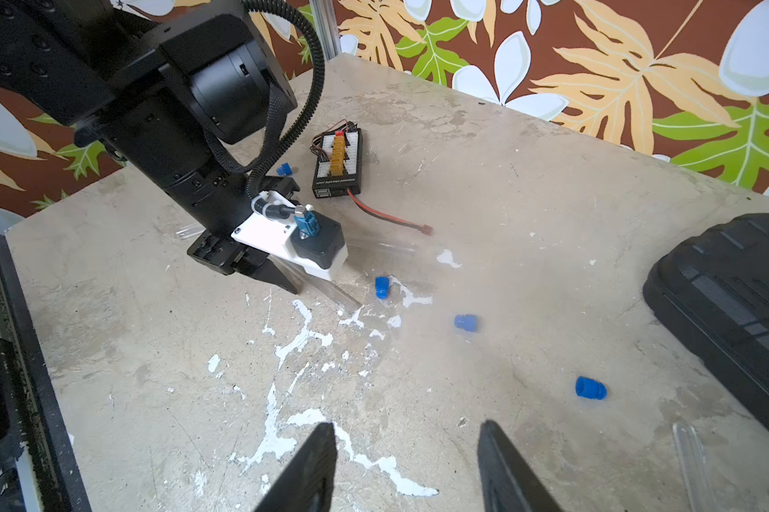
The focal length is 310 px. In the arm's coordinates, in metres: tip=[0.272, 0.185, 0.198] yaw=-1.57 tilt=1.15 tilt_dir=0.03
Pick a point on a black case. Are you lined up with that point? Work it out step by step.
Black case: at (747, 324)
Spot straight below the gripper: (423, 496)
Error right in the image ≈ 0.249 m
Error up in the image ≈ 0.095 m
Image right, in the arm's axes = (cos(yaw), sin(yaw)) = (cos(-1.57), sin(-1.57)) = (0.001, -1.000)
Image up, in the arm's axes = (-sin(yaw), cos(yaw)) = (1.000, 0.001)
Move = error right × image right + error up × image up = 0.249 × (0.001, -1.000) + 0.095 × (1.000, 0.001) = (0.095, -0.249) m
Goal = tip + move = (0.272, 0.185) + (0.095, -0.249) = (0.367, -0.064) m
Distance to move = √(0.095² + (-0.249)²) = 0.267 m
Lined up (within 0.02 m)? 0.267 ≥ 0.02, so no
